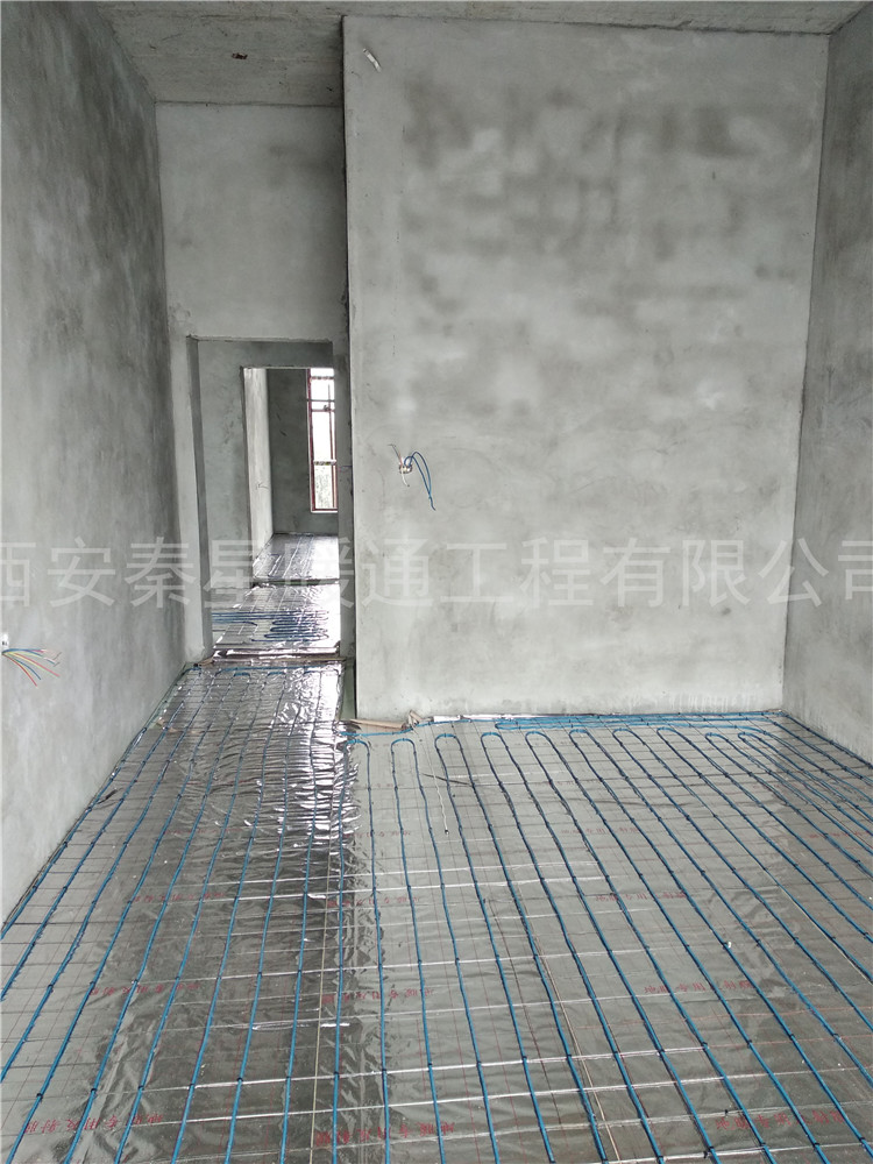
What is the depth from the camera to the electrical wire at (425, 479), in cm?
429.7
